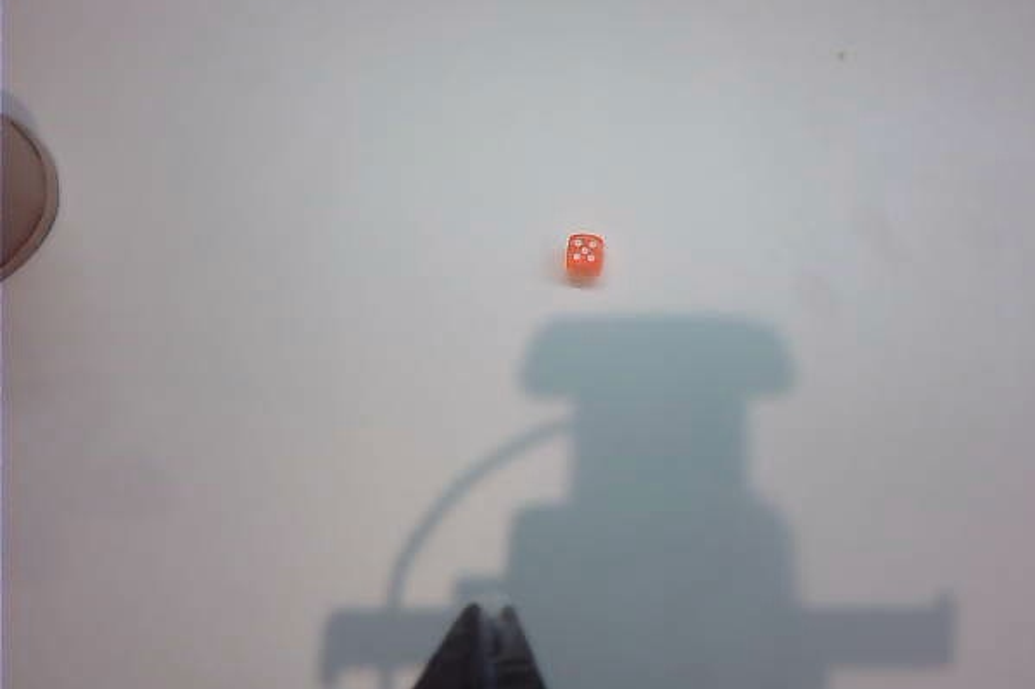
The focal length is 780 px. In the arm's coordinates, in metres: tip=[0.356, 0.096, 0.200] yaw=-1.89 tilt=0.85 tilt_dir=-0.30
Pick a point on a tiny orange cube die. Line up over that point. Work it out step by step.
Tiny orange cube die: pixel (584, 247)
Spot straight below the gripper: (548, 566)
Offset right in the image: about 0.010 m
Offset up in the image: about 0.102 m
Image right, in the arm's axes = (cos(yaw), sin(yaw)) = (cos(-1.89), sin(-1.89)) = (-0.314, -0.949)
Image up, in the arm's axes = (-sin(yaw), cos(yaw)) = (0.949, -0.314)
Move = offset right * image right + offset up * image up = 0.010 * (-0.314, -0.949) + 0.102 * (0.949, -0.314) = (0.094, -0.042) m
Goal = tip + move = (0.356, 0.096) + (0.094, -0.042) = (0.450, 0.054) m
Length of the move = sqrt(0.094^2 + (-0.042)^2) = 0.103 m
Lined up before moving (within 0.02 m)? 0.103 >= 0.02, so no
